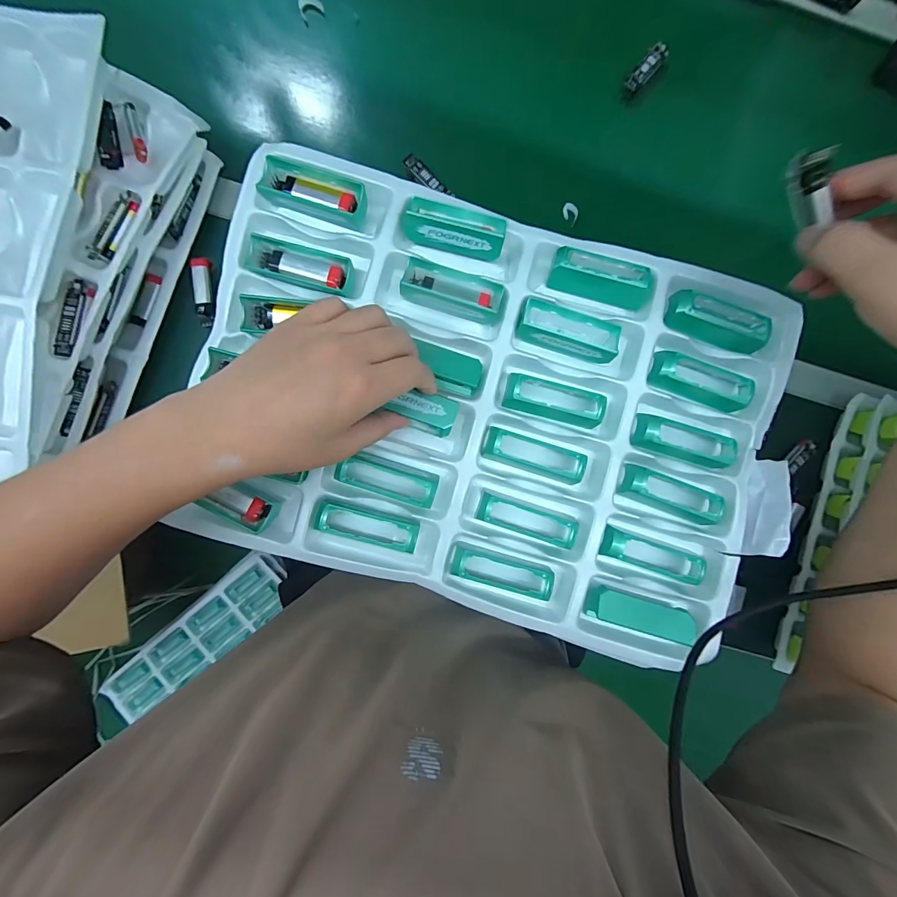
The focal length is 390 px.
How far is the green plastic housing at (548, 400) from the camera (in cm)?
31.1
